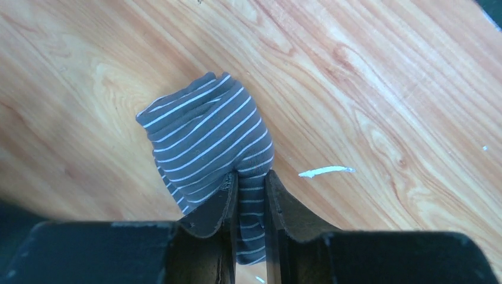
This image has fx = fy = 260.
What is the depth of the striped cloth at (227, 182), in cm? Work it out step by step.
True span ≈ 10.2 cm
Edge pixels: (184, 88), (263, 259)
Apparent span = √((263 − 184)² + (259 − 88)²) = 188 px
Distance from the camera = focal length × true span / apparent span = 260 × 10.2 / 188 = 14.1 cm
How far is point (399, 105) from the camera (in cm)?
14.1
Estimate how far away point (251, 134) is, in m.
0.14
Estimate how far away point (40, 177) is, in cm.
21.4
